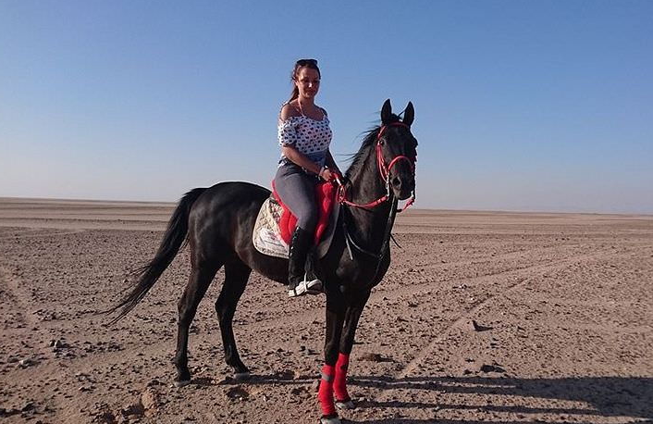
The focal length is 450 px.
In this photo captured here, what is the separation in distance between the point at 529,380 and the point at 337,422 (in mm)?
2723

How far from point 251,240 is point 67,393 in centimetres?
258

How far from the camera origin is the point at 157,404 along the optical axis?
4820mm

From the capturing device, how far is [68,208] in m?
56.6

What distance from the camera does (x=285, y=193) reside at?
4937 mm

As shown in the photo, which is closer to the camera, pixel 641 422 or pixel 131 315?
pixel 641 422

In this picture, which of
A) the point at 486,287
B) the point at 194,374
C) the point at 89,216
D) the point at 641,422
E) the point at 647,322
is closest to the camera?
the point at 641,422

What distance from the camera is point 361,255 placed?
4.60m

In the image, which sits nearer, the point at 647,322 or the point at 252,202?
the point at 252,202

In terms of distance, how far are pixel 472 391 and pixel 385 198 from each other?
267 centimetres

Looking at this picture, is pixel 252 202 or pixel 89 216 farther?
pixel 89 216

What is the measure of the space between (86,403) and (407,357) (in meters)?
3.95

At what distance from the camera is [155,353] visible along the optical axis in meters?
6.31

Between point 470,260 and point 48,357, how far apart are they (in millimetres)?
12592

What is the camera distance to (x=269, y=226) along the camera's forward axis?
5162mm

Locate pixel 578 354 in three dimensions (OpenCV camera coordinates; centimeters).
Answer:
(366, 206, 653)

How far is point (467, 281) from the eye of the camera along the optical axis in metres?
11.5

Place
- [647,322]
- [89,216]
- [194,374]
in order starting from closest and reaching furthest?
[194,374] < [647,322] < [89,216]

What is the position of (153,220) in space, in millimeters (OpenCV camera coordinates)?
(-14066, 713, 36713)

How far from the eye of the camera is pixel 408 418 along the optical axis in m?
4.63

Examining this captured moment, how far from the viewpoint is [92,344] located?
653 cm

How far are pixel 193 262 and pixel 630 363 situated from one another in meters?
6.09

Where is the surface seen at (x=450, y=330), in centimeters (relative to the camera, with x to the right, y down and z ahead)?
(207, 197, 748)
